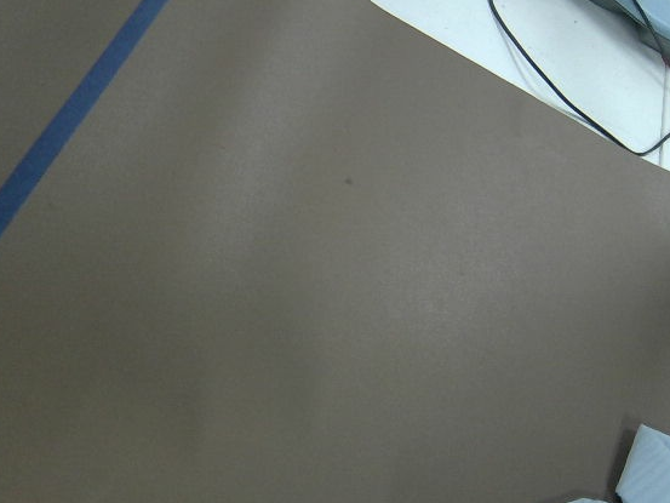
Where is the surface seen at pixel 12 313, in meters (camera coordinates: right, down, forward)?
(-0.116, 0.022, 0.201)

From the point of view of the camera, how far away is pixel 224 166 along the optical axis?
9.95 inches

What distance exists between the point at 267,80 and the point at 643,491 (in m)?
0.267

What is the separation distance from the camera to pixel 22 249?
0.691 ft

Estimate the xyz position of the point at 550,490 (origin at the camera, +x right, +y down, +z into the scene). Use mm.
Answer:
(97, 107, 250)

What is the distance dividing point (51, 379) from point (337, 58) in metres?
0.206

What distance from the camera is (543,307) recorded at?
0.286 meters

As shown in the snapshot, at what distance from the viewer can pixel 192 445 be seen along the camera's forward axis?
20.6cm

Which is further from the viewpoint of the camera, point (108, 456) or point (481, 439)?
point (481, 439)

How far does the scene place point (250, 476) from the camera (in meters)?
0.209

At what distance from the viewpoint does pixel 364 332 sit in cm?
24.7

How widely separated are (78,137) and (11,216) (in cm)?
4.3

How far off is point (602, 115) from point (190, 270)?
17.52 inches

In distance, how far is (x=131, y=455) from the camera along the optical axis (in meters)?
0.198

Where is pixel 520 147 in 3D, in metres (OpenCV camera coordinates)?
(0.105, -0.059, 0.323)

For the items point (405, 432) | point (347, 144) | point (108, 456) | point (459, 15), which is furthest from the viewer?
point (459, 15)

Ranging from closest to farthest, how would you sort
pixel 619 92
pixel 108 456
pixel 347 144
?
pixel 108 456 < pixel 347 144 < pixel 619 92

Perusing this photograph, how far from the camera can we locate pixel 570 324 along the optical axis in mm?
288

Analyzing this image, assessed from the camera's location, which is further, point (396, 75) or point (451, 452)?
point (396, 75)

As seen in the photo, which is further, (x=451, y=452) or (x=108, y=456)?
(x=451, y=452)

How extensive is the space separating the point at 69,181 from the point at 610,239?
0.280m

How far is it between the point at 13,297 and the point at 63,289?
0.017 meters

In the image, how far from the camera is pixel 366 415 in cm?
23.3
